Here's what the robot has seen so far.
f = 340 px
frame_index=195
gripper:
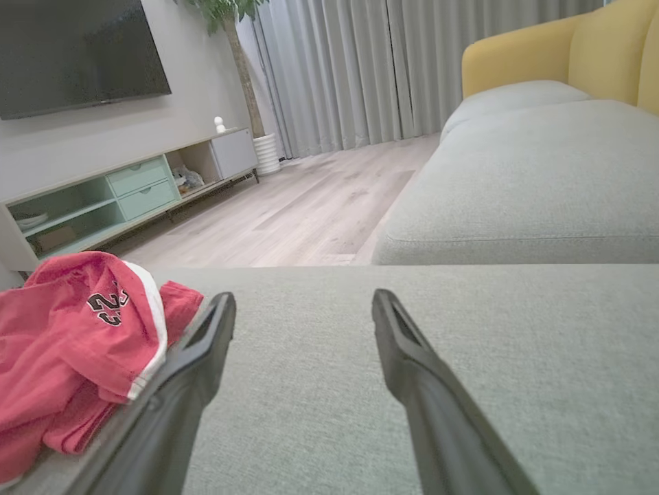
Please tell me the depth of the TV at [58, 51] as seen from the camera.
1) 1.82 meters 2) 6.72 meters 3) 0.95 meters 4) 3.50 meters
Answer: 1
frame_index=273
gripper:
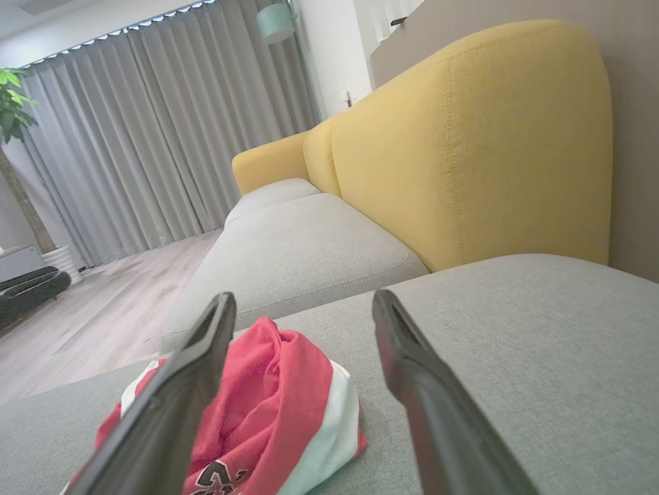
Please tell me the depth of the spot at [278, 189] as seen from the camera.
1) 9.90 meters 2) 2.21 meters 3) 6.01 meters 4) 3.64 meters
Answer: 2
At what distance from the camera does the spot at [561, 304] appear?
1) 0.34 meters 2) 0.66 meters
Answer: 1
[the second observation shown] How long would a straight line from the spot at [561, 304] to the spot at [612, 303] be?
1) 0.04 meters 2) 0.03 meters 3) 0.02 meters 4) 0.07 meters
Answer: 1
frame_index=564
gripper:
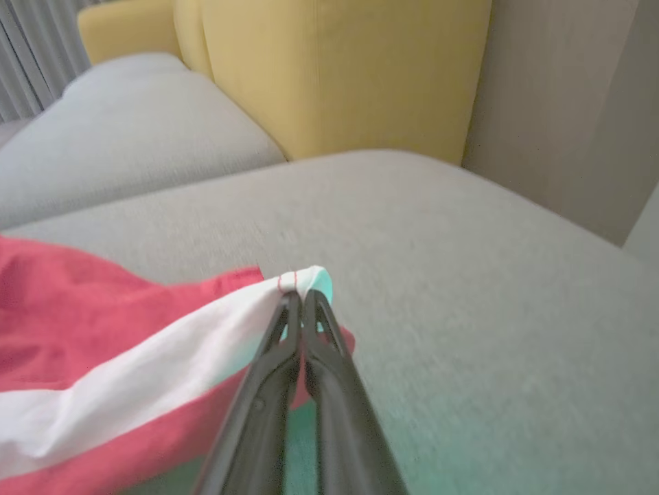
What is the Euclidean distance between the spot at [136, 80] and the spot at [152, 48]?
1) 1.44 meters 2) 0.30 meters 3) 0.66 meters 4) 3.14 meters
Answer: 1
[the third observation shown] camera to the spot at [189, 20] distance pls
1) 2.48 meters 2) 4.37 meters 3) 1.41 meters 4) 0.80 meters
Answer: 3
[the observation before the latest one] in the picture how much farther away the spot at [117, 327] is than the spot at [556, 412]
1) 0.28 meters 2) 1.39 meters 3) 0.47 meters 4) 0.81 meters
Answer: 2
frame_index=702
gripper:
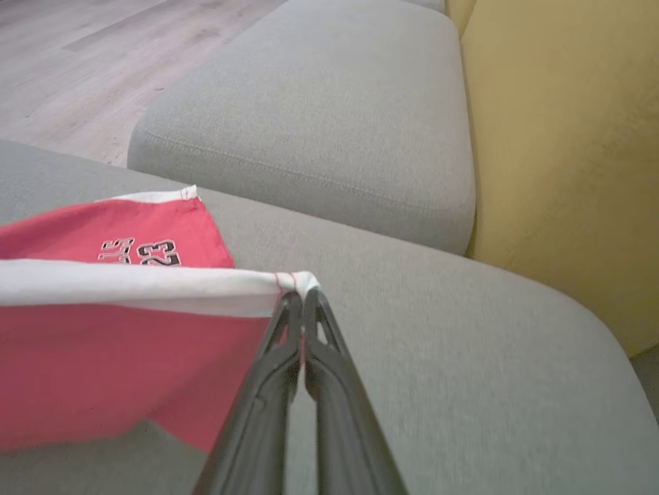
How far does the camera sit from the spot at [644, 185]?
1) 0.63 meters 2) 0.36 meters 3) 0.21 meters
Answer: 2
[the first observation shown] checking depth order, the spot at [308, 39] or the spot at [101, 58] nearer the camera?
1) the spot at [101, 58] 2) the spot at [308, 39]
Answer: 1
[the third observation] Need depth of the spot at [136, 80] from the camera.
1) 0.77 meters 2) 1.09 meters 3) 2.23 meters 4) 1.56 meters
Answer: 2
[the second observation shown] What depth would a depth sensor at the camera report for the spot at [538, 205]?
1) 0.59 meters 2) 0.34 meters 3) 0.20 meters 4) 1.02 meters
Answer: 1
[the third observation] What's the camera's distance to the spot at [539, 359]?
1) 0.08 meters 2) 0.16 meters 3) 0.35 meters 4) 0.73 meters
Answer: 2
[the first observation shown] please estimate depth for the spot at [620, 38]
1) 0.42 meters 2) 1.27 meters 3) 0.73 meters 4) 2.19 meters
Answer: 2
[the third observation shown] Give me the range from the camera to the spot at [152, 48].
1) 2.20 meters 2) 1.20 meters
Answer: 1
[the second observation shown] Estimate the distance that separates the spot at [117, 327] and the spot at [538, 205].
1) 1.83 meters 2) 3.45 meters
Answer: 1
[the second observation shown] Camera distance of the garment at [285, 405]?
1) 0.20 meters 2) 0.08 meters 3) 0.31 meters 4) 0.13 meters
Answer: 1
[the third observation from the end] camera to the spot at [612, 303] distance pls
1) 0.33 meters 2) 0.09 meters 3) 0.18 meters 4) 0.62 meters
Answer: 1
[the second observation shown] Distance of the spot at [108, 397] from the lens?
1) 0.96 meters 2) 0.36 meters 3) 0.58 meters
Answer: 2
